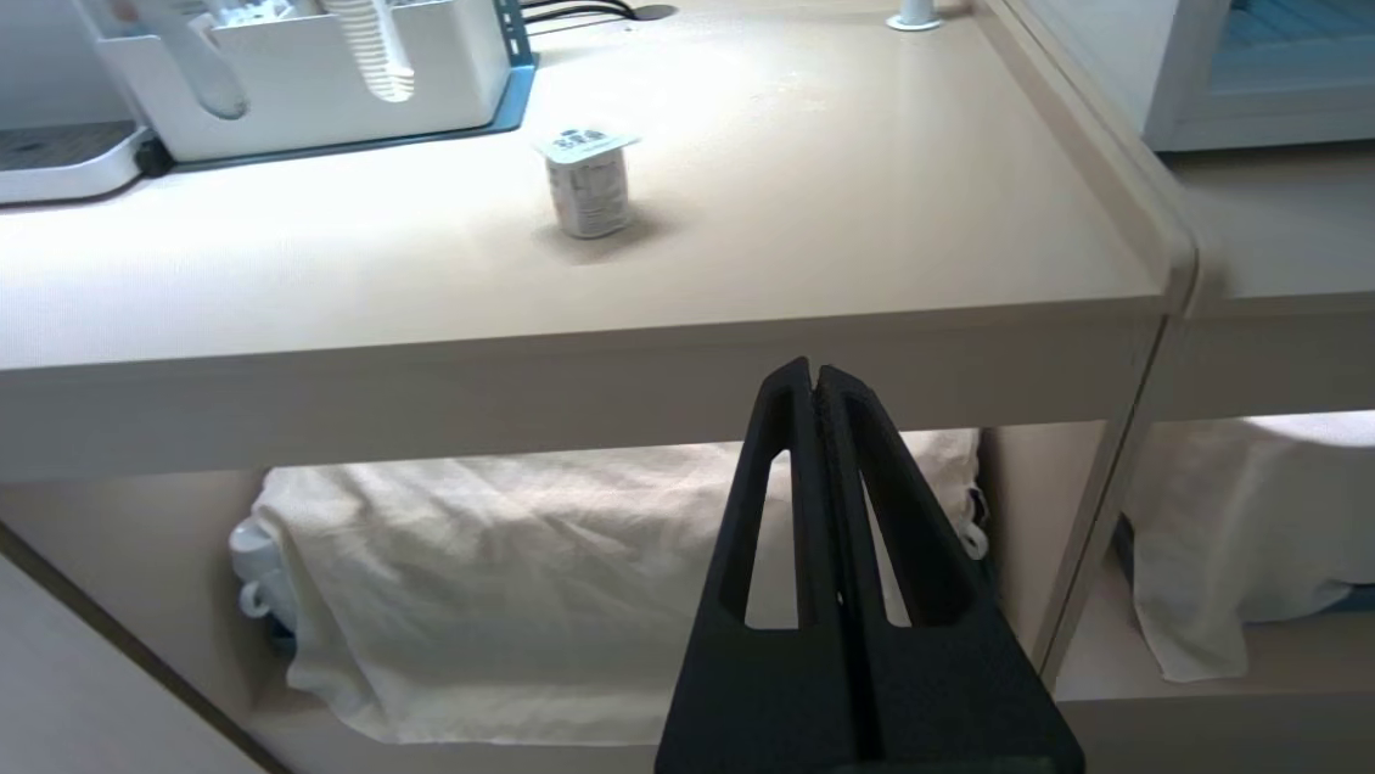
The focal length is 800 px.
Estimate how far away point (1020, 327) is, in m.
0.45
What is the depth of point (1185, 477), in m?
0.78
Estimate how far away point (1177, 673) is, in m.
0.80
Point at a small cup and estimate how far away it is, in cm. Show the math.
Pixel: (587, 181)
Opposite edges: (581, 239), (587, 128)
Span in the image = sqrt((587 - 581)^2 + (239 - 128)^2) = 111 px
Real span: about 6.9 cm
Depth = focal length * real span / span in the image = 800 * 6.9 / 111 = 49.7 cm
